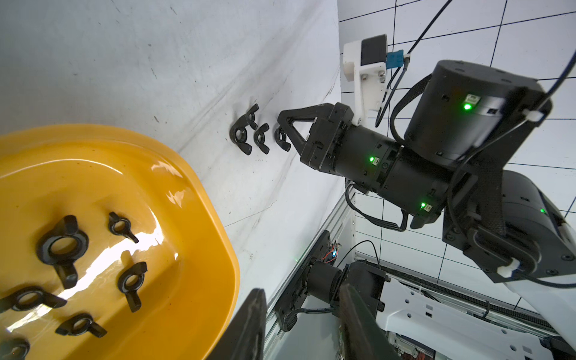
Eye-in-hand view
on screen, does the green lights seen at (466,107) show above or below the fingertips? above
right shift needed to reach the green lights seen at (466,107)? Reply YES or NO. YES
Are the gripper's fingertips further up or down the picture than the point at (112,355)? up
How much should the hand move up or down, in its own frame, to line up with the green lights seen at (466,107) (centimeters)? up: 6.7
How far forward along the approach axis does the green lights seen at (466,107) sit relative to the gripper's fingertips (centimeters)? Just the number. 8.1
